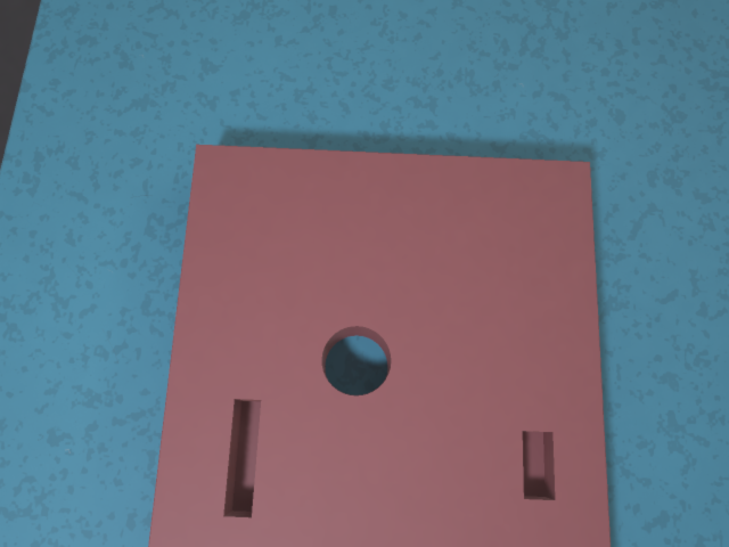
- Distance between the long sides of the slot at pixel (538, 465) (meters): 0.012
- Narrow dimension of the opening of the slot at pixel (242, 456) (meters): 0.010
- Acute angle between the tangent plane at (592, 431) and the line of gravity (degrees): 90
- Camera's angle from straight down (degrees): 14
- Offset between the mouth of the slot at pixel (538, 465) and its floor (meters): 0.012
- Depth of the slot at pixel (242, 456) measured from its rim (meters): 0.016
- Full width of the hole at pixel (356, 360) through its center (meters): 0.027
